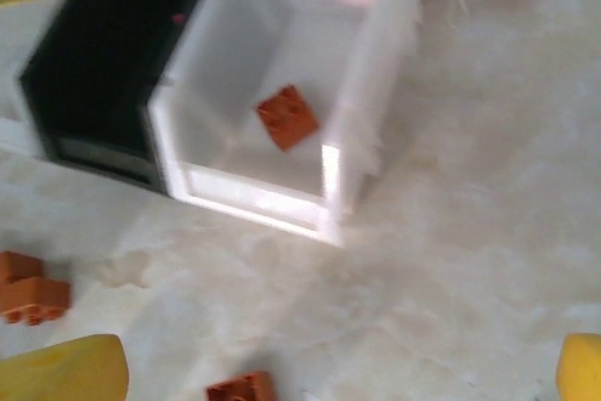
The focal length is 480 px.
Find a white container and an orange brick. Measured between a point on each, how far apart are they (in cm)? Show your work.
White container: pixel (308, 5), depth ≈ 35.5 cm
Orange brick: pixel (9, 266), depth ≈ 32.7 cm
Difference across the image ≈ 28.0 cm
Depth difference = 35.5 - 32.7 = 2.8 cm
Distance = √(difference across the image² + depth difference²) = √(28.0² + 2.8²) = 28.1 cm
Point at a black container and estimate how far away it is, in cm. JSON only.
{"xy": [90, 78], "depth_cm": 35.9}
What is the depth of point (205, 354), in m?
0.295
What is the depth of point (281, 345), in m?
0.284
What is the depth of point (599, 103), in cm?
28.2
